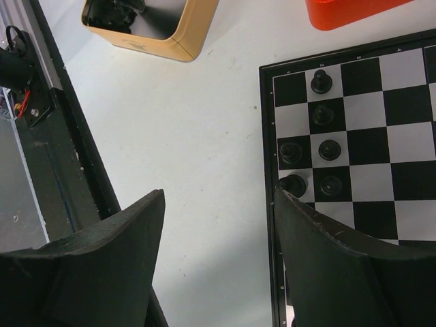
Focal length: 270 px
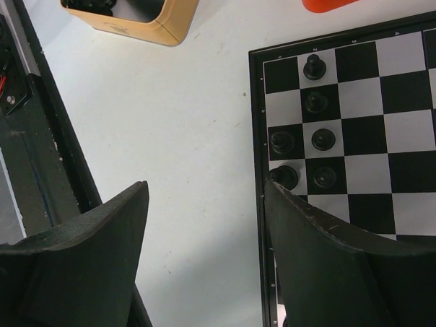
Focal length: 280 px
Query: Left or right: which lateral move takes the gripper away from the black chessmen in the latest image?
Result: Left.
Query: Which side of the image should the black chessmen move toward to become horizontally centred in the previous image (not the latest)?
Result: Left.
